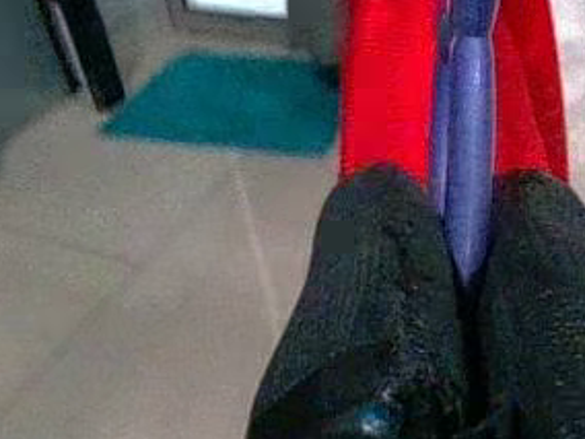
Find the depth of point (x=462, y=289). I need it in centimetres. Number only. 8.1
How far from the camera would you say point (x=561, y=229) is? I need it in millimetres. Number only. 76
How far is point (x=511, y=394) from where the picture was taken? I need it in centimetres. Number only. 6.3
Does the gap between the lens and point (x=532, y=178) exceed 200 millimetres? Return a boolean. False
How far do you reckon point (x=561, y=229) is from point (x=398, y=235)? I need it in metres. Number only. 0.016
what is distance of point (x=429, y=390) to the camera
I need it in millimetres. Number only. 61
